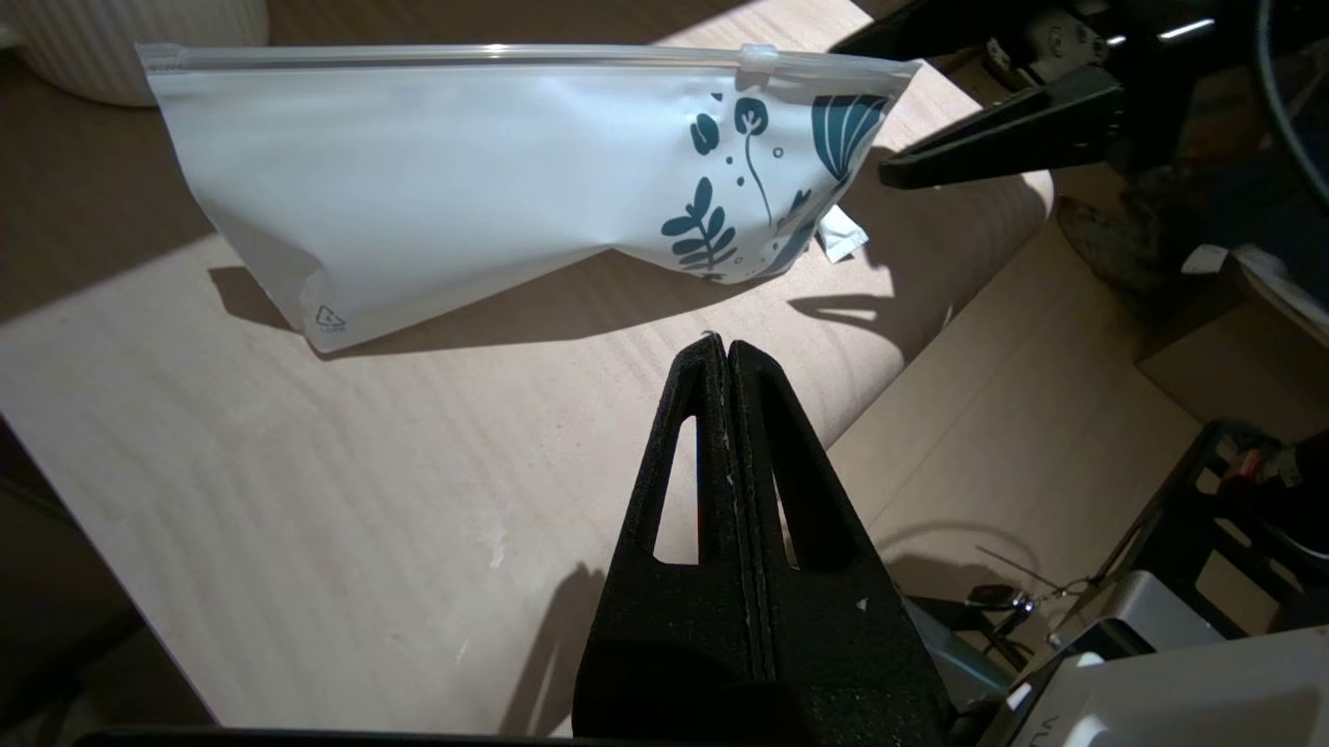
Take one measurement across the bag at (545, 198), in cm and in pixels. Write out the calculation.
True size ≈ 21.6 cm
Endpoints: (195, 198), (837, 198)
Size in the image = 837 − 195 = 642 px
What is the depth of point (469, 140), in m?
0.196
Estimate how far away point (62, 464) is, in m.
0.198
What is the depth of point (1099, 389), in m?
1.350
